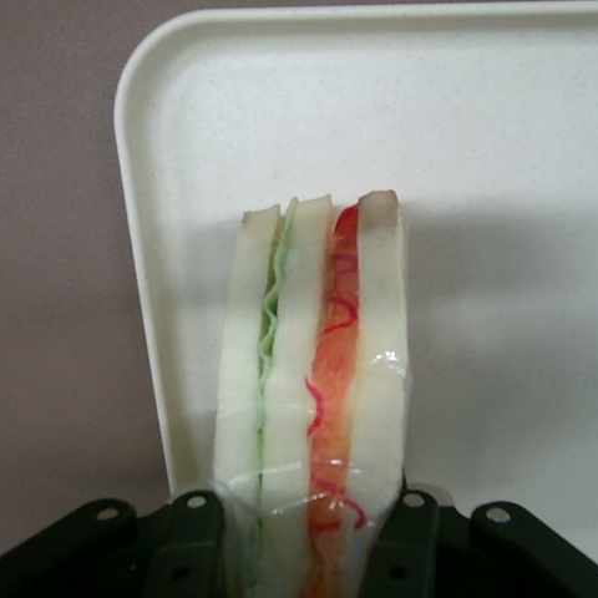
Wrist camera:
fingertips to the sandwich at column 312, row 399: 6 centimeters.
